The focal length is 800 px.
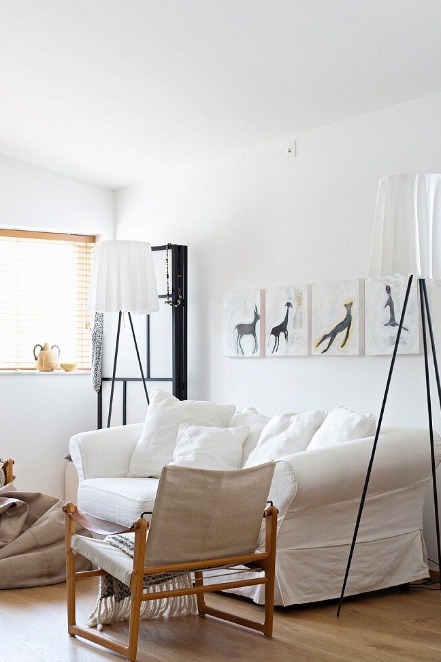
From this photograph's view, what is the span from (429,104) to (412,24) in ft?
2.69

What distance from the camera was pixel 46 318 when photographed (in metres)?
6.88

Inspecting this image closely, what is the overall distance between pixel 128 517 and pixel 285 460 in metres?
1.11

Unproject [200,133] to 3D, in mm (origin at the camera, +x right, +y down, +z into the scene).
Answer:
(-136, -1343, 5404)

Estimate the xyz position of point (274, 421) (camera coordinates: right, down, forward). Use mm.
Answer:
(305, 509, 4501)

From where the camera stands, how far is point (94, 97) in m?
5.11

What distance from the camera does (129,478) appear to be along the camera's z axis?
4926 millimetres

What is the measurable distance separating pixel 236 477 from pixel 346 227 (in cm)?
225

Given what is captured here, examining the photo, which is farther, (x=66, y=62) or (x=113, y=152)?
(x=113, y=152)

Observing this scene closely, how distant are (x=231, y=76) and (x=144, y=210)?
2.26 metres

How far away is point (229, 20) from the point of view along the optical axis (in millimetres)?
3853

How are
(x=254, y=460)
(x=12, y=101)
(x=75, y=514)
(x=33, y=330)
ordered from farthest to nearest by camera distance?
(x=33, y=330) → (x=12, y=101) → (x=254, y=460) → (x=75, y=514)

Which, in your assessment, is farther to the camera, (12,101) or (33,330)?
(33,330)

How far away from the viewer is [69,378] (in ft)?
22.2

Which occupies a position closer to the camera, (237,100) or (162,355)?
(237,100)

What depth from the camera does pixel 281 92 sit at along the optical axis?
459cm

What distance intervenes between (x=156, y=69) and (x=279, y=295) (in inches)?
64.3

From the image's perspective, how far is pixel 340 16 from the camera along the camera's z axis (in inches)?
144

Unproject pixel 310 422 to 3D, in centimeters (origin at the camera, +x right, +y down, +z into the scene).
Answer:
(48, 49, 426)

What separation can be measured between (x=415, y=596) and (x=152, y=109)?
331 centimetres

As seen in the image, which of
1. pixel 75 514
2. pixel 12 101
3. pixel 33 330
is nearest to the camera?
pixel 75 514

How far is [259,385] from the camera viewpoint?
5414 mm

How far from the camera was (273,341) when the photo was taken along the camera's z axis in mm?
5273
